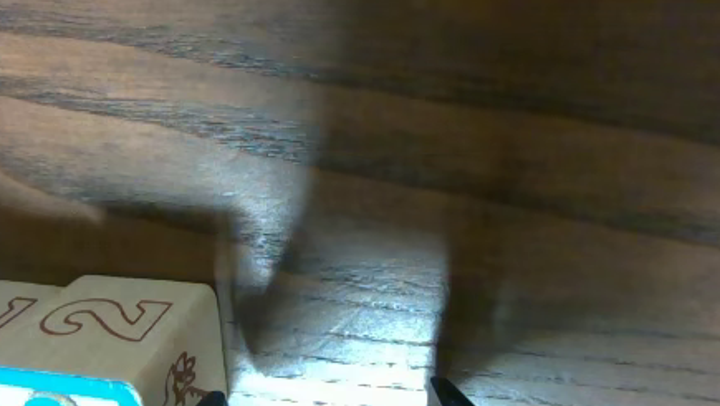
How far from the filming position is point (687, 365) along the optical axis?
9.2 cm

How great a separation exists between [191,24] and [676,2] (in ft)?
0.225

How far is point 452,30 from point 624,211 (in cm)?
3.8

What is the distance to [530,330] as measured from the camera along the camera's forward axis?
93mm

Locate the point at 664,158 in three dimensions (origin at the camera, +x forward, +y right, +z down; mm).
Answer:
(82, 44, -6)

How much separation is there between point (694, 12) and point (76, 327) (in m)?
0.102

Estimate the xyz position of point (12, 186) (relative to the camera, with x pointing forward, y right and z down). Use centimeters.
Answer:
(9.7, -6.6, -0.3)

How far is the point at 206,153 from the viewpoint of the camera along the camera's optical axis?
9.0 cm

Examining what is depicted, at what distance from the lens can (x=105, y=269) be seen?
0.100m

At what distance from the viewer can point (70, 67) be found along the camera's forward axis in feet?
0.290

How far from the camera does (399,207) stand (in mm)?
89

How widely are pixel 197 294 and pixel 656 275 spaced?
76mm

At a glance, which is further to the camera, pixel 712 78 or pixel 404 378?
pixel 404 378

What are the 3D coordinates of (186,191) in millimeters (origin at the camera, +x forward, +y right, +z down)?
(93, -31, -2)

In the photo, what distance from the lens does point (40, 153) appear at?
9.4 centimetres

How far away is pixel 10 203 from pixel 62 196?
0.039 ft

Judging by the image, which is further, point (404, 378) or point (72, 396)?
point (404, 378)

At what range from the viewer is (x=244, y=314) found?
0.099 m

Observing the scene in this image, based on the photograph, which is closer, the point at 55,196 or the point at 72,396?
the point at 72,396

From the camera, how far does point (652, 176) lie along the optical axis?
0.083 meters

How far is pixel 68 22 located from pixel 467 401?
0.089m
